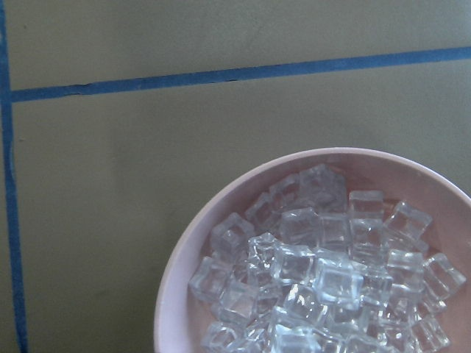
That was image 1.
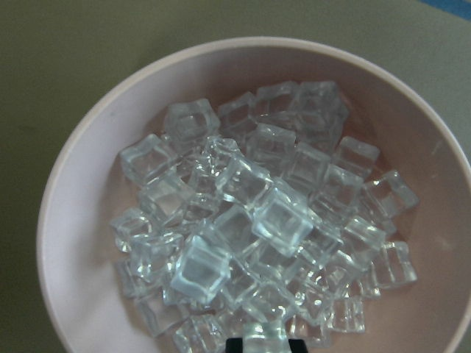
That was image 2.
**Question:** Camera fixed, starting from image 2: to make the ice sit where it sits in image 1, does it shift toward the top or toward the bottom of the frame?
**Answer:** toward the bottom

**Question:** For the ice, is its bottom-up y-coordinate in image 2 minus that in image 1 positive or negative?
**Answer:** positive

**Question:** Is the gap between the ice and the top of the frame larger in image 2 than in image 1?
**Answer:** no

